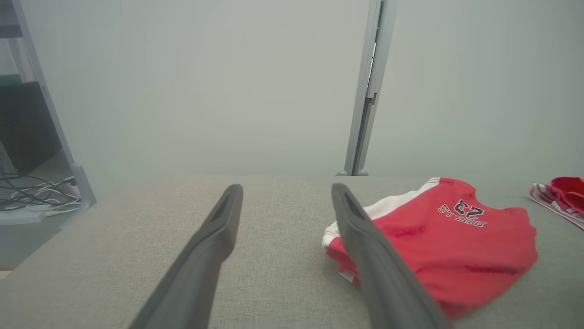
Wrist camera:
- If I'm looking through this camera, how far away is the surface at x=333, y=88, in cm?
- Depth: 67.1 cm.
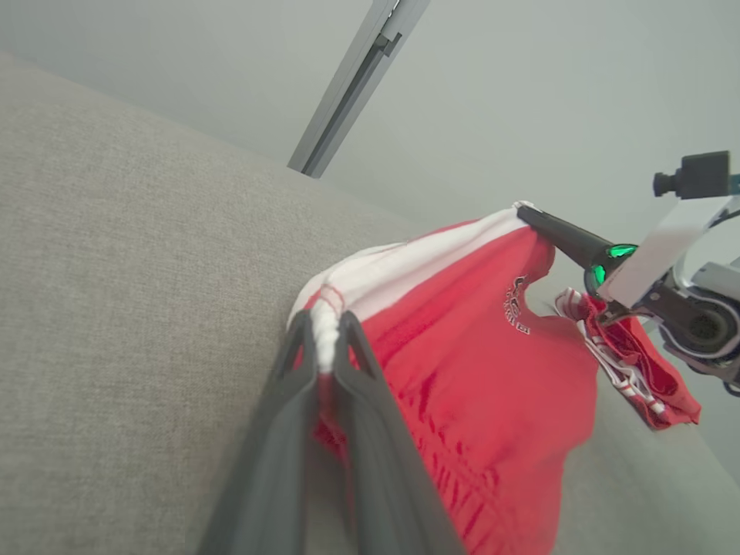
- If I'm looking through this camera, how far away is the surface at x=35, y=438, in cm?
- Depth: 9.2 cm.
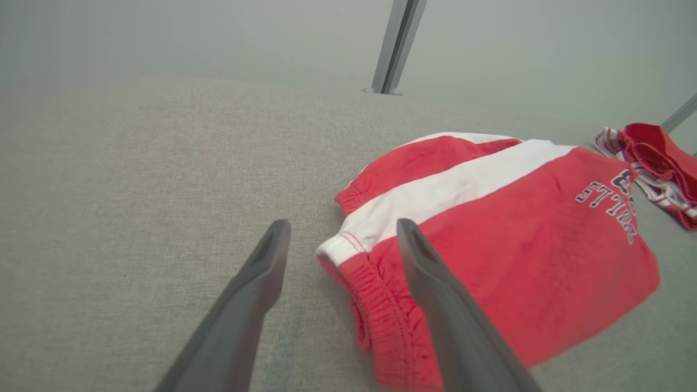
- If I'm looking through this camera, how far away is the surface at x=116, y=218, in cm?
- Depth: 17.2 cm.
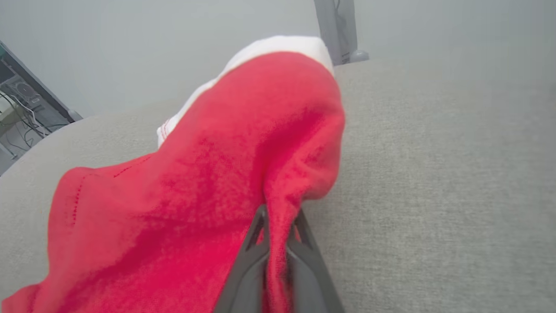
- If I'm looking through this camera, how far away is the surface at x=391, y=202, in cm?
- Depth: 14.8 cm.
